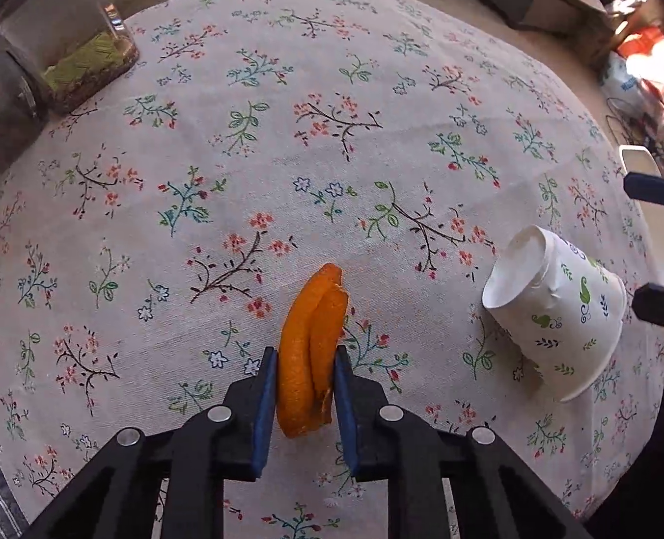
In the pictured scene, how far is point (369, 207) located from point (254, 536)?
19.9 centimetres

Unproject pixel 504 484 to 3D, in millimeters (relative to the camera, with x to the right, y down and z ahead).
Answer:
(45, 52, 52)

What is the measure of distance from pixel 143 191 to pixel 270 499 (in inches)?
7.47

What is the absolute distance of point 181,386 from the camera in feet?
0.43

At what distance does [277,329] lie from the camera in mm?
142

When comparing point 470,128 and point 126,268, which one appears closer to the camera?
point 126,268

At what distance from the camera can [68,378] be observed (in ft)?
0.40

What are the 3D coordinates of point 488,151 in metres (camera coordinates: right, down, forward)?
(0.110, -0.082, 0.179)

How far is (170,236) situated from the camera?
5.79 inches

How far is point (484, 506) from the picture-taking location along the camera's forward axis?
0.149 ft

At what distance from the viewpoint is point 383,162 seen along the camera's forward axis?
0.553 ft

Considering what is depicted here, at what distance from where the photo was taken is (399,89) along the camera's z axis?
0.18m

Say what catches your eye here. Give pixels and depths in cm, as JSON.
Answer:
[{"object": "tabletop", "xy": [233, 120], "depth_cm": 16.4}, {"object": "curled orange peel", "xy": [312, 346], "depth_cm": 11.0}]

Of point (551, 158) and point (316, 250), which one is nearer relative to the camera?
point (316, 250)

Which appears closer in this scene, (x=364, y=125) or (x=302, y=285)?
(x=302, y=285)

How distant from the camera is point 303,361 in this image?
0.11m

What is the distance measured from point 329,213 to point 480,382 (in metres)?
0.13

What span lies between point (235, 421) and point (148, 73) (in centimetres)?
25.0
